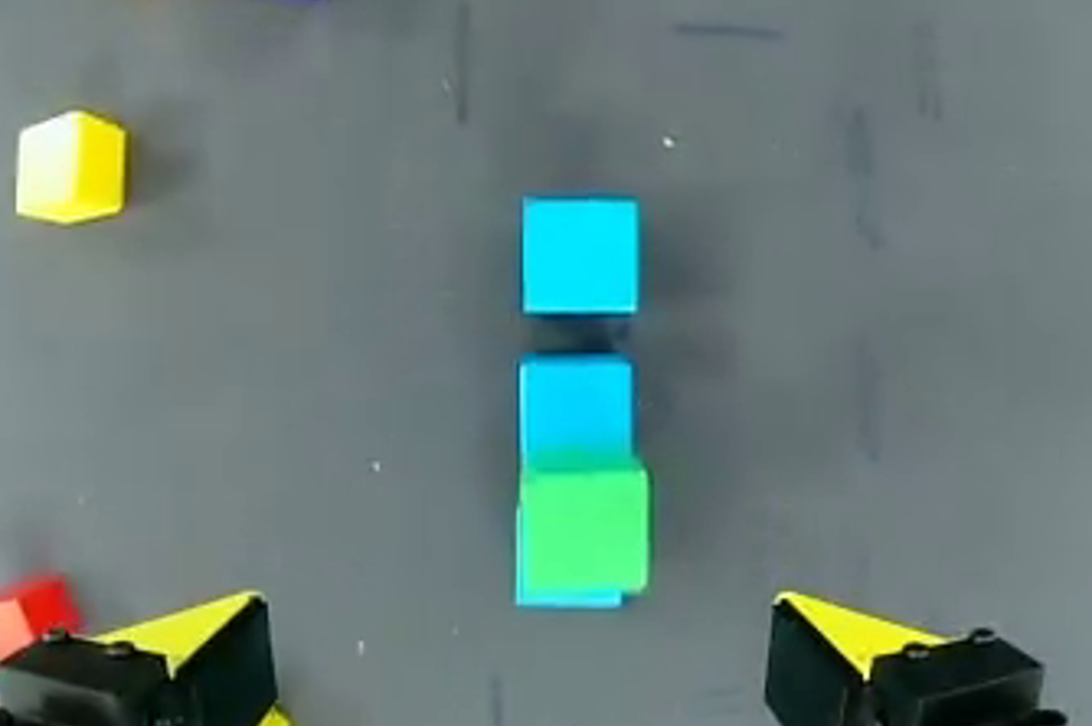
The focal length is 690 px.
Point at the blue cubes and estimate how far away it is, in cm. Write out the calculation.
Position in the image: (586, 250)
Opposite edges: (521, 256), (639, 256)
Size in pixels = 639 - 521 = 118 px
Real size ≈ 3.1 cm
Depth = focal length · real size / size in pixels = 690 · 3.1 / 118 = 18.1 cm
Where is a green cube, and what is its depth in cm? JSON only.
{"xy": [586, 524], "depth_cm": 15.5}
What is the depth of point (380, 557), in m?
0.218
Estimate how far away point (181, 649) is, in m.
0.075
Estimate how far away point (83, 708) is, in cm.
5.5
